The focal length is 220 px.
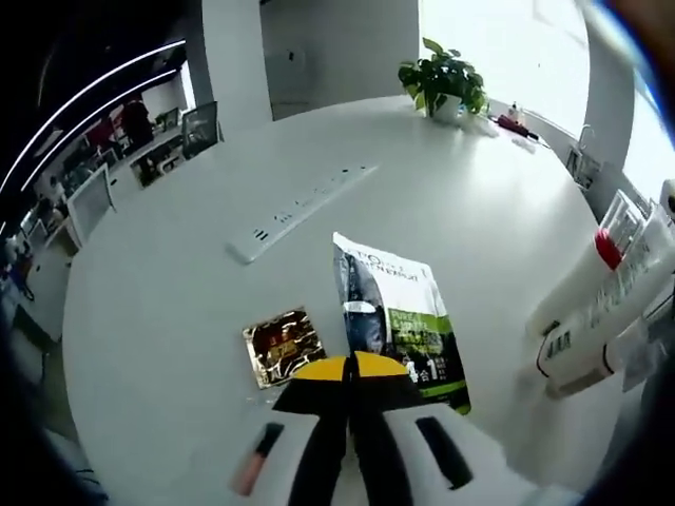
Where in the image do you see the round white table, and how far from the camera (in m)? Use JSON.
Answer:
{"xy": [169, 274], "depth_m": 0.237}

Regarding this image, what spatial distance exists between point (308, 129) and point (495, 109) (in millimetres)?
2000

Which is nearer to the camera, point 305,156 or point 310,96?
point 305,156

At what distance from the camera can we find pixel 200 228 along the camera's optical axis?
0.30 m

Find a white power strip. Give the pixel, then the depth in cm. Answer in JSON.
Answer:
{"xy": [300, 209], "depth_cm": 31.0}

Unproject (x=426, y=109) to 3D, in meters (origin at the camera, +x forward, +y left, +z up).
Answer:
(0.669, -0.320, 0.545)

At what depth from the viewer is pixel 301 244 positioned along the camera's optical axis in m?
0.26

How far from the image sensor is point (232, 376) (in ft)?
0.51

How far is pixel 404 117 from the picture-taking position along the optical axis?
73.0cm

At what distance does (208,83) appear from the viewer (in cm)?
152.5

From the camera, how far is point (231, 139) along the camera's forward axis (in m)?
0.66

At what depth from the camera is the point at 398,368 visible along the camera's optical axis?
3.58 inches

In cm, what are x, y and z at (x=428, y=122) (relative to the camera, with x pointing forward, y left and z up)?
(68.5, -32.6, 48.9)

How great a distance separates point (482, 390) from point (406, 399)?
130mm

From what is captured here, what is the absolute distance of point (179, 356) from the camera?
0.16 m

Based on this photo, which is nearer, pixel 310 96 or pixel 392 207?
pixel 392 207

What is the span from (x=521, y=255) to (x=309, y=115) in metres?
0.89

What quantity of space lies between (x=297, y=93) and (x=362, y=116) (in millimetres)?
2520

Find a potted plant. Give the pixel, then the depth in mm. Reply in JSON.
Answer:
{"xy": [443, 82], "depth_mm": 562}

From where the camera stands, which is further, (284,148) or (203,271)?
(284,148)
